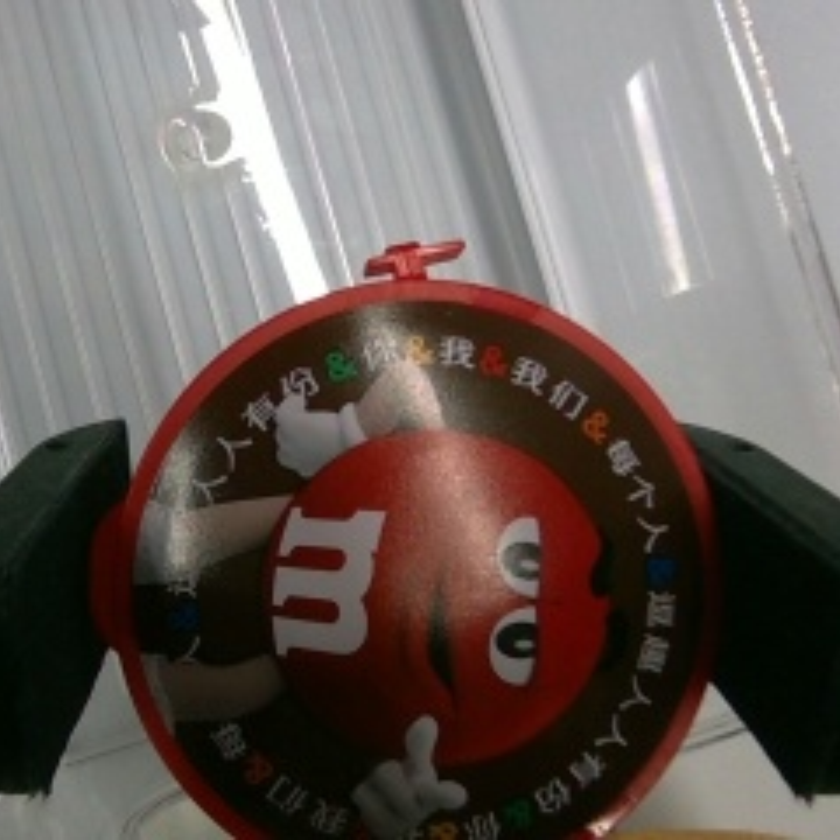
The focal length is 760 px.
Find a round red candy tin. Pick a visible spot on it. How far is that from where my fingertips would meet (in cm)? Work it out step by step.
Where the fingertips would meet: pixel (383, 463), depth ≈ 11.2 cm
Round red candy tin: pixel (411, 586), depth ≈ 6.7 cm
Forward = object depth - fingertip depth = 6.7 - 11.2 = -4.5 cm
Right of the fingertips ≈ -0.1 cm
Down from the fingertips ≈ 0.8 cm
Total distance = √(forward² + right² + down²) = √((-4.5)² + (-0.1)² + 0.8²) = 4.6 cm
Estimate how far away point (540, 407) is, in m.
0.069
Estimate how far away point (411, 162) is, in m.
0.183
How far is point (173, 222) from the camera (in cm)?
17.4
